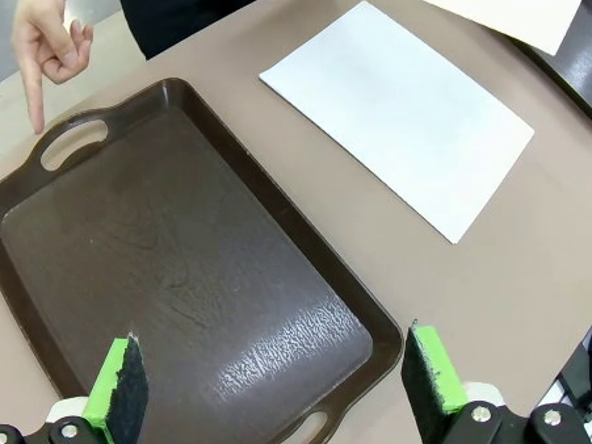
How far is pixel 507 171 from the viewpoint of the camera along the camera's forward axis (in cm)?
53.9

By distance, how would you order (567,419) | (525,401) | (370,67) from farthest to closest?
(370,67) → (525,401) → (567,419)

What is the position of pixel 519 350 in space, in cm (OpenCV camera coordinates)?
(24.0, 13.8, 45.9)

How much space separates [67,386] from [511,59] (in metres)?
0.69

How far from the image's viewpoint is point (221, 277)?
0.45 meters

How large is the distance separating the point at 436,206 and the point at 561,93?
299 millimetres

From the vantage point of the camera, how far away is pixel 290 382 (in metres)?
0.42

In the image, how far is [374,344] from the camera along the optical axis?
1.456 ft

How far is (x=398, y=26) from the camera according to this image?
60.9 cm

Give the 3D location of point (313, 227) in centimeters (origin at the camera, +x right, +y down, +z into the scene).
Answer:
(1.7, 0.6, 45.7)

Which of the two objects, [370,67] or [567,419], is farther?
[370,67]

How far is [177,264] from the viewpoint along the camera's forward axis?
454 mm

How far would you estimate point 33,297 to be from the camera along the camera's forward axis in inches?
16.66

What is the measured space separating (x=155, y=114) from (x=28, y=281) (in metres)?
0.23

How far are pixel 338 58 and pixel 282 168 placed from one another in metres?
0.18

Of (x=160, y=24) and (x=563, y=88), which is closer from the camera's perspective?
(x=563, y=88)

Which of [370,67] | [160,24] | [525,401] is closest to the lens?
[525,401]

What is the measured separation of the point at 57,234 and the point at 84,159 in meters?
0.09

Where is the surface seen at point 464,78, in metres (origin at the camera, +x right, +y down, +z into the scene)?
(0.226, -0.188, 0.586)

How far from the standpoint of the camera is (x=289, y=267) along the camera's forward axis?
0.47m

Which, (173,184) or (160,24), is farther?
(160,24)

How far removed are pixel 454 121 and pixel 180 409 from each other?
448 millimetres

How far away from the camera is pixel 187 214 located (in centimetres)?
47.4
